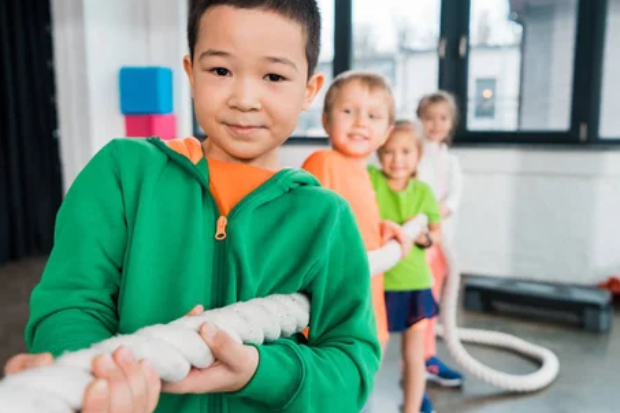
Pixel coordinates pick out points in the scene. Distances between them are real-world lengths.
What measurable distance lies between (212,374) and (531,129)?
11.3 ft

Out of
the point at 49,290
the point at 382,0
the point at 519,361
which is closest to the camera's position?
the point at 49,290

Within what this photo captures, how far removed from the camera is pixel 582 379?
85.6 inches

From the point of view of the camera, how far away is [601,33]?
3226 mm

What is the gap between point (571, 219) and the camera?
3343 mm

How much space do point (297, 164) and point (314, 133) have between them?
11.4 inches

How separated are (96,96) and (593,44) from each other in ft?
12.1

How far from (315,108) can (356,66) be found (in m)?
0.54

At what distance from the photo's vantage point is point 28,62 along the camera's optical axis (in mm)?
4315

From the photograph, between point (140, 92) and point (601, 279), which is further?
point (140, 92)

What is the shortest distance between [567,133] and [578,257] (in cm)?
80

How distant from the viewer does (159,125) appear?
441 centimetres

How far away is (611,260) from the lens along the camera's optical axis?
128 inches

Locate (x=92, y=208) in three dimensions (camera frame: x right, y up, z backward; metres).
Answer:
(-0.25, 0.00, -0.63)

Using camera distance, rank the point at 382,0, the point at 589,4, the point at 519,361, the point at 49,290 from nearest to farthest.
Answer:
1. the point at 49,290
2. the point at 519,361
3. the point at 589,4
4. the point at 382,0

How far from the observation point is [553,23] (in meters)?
3.38

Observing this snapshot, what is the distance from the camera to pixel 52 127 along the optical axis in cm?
454

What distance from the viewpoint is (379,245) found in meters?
1.30

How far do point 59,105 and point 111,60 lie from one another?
22.3 inches

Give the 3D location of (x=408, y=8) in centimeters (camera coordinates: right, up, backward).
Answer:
(72, 145, -386)

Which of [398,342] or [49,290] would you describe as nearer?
[49,290]

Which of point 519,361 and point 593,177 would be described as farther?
point 593,177

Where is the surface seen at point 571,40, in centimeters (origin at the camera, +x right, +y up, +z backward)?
(167, 106, -333)
